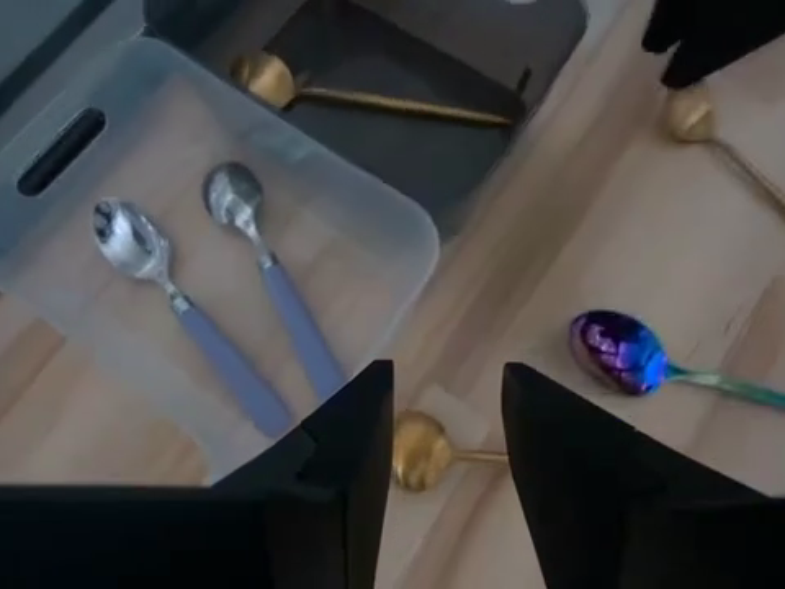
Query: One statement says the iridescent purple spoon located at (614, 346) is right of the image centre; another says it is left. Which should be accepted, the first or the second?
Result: The first
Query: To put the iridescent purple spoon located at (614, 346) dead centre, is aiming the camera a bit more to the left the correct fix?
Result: No
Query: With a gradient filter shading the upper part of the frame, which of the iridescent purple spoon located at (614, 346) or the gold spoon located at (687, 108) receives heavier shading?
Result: The gold spoon
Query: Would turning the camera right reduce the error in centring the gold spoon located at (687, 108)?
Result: Yes
